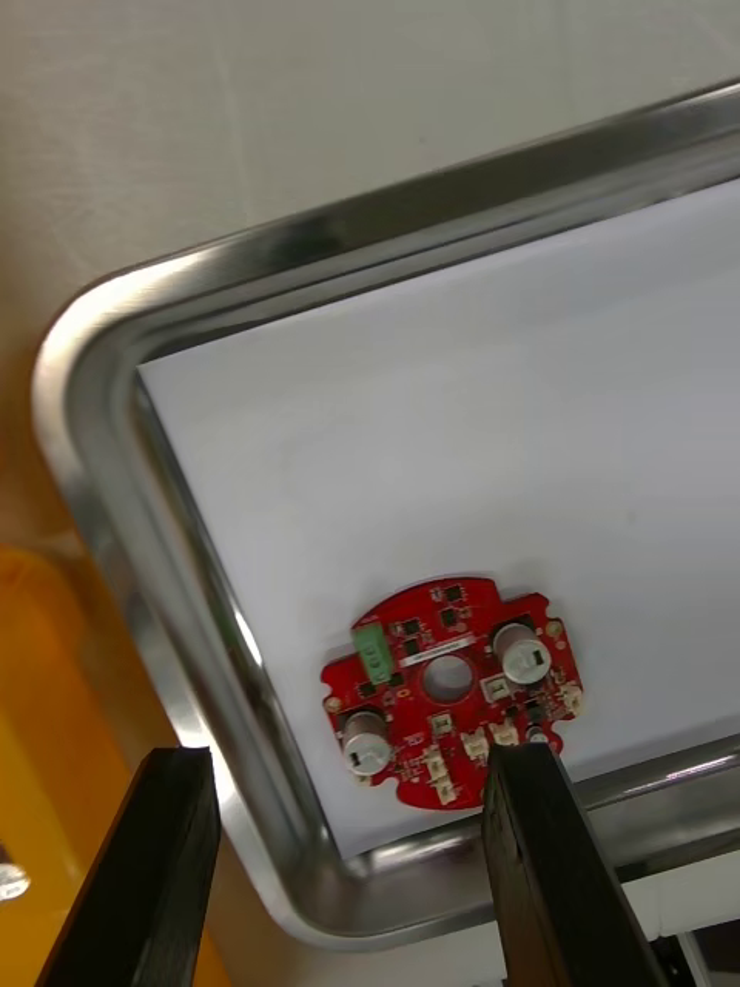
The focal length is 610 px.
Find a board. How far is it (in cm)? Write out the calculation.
Pixel: (417, 633)
Edges: (347, 759), (560, 618)
Apparent span = √((560 − 347)² + (759 − 618)²) = 255 px
Real span ≈ 9.0 cm
Depth = focal length × real span / apparent span = 610 × 9.0 / 255 = 21.5 cm
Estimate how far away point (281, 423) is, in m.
0.192
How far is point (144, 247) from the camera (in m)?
0.174
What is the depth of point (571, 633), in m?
0.225
